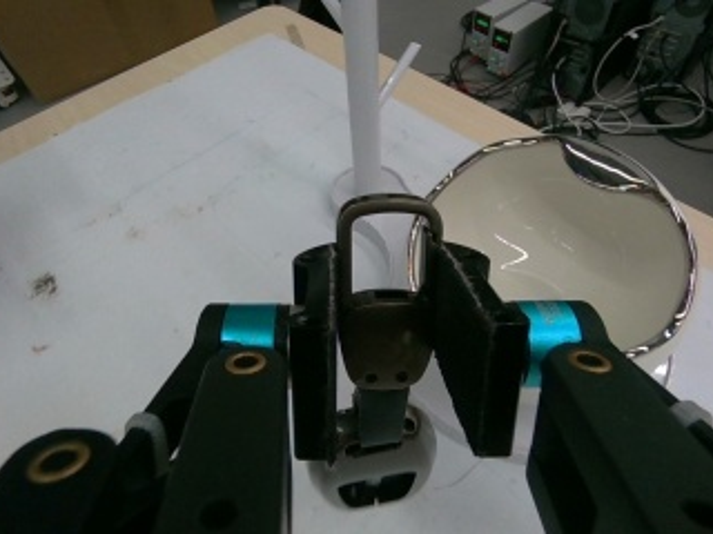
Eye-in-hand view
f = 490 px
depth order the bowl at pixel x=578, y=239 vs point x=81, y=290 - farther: point x=81, y=290
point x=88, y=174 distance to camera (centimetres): 42.2
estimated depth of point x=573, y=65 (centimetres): 144.3
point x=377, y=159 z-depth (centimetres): 34.1
